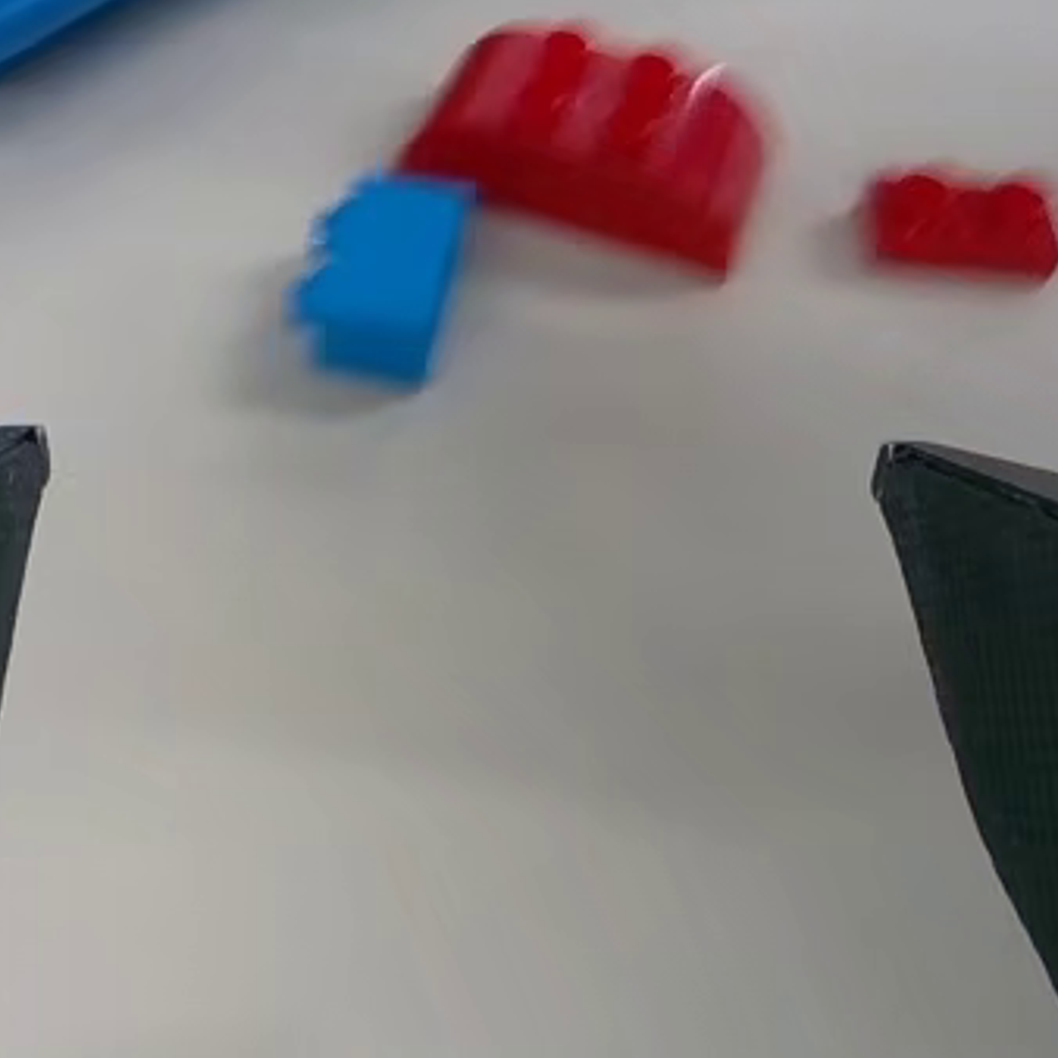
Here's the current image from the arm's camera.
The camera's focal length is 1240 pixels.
1. Length of the red block at (636, 151)?
Around 5.8 cm.
2. How wide does the hand have to open to take the red block at (636, 151)?
Around 3.3 cm.
